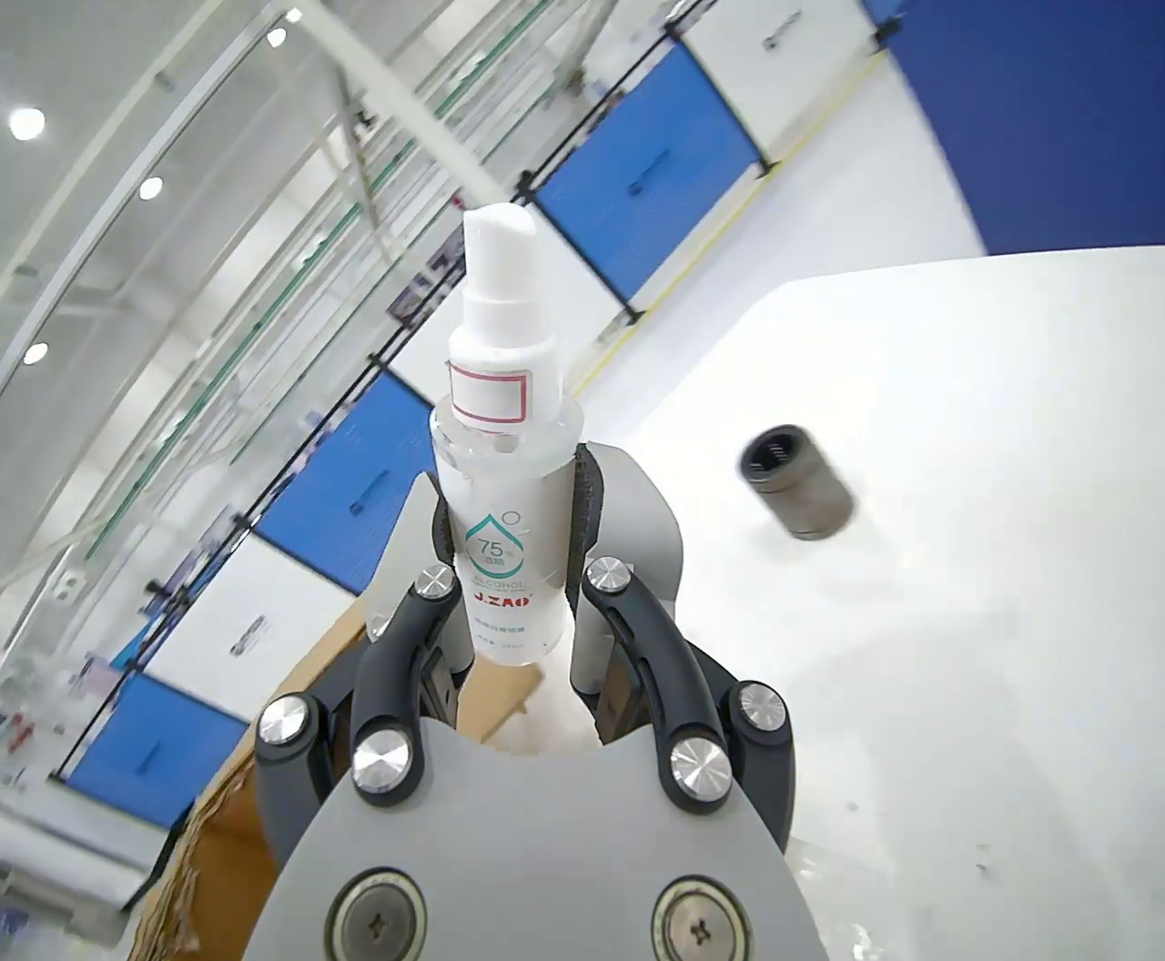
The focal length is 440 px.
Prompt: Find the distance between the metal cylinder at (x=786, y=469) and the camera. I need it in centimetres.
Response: about 27.6 cm

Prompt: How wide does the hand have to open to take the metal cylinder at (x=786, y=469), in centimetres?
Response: about 4.9 cm

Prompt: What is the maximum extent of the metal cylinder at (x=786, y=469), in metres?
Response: about 0.085 m

